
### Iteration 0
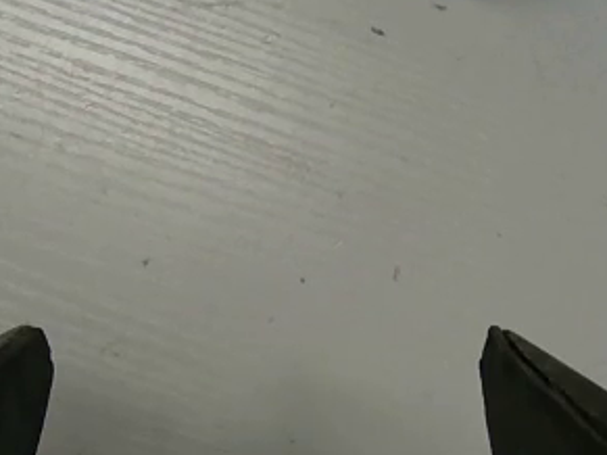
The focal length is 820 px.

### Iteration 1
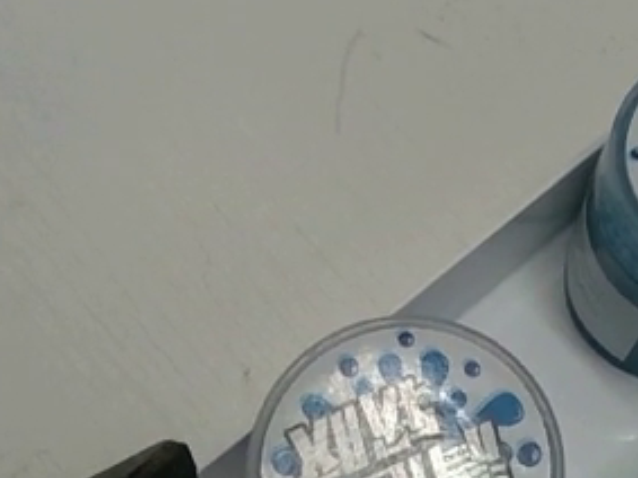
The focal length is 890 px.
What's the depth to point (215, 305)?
I'd estimate 0.271 m.
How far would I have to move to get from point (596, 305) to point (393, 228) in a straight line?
Just about 0.072 m.
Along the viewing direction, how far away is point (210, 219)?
About 0.284 m.
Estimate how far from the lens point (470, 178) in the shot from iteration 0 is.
0.255 m.
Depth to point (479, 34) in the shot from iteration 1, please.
0.305 m.
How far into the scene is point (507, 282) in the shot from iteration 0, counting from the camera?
That's 0.257 m.
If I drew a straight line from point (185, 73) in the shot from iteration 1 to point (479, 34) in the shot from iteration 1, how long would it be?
approx 0.098 m
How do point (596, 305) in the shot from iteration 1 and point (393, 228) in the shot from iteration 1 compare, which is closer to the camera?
Point (596, 305) in the shot from iteration 1 is closer to the camera.
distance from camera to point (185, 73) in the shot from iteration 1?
Looks like 0.310 m.
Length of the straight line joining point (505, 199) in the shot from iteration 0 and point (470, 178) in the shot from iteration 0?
0.014 m or so.
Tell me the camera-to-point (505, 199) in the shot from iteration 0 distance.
Roughly 0.258 m from the viewpoint.
